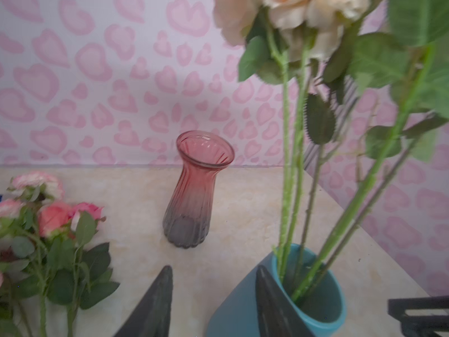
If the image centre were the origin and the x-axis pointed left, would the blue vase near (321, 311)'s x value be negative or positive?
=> negative
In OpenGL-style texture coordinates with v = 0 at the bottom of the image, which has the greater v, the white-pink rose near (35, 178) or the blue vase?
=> the white-pink rose
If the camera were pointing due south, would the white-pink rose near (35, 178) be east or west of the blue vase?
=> east
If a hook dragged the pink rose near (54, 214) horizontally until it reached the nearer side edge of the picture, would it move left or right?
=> left
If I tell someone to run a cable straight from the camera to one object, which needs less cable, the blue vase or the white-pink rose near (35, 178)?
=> the blue vase
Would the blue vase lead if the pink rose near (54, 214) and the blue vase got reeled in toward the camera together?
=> yes
